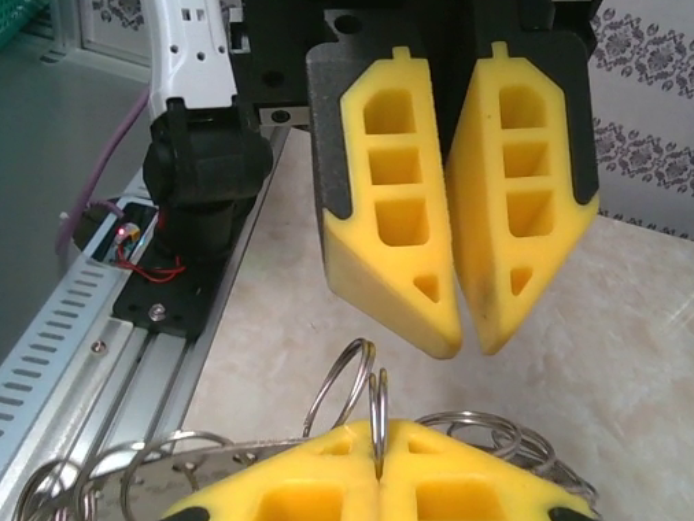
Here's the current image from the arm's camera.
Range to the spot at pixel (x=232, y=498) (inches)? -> roughly 2.7 in
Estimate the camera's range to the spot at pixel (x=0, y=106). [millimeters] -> roughly 575 mm
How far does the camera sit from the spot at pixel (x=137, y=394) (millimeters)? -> roughly 396 mm
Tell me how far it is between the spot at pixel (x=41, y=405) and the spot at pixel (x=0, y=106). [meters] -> roughly 0.363 m
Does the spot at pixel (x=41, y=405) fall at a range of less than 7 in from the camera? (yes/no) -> no
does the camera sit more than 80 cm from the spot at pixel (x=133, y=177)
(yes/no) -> no
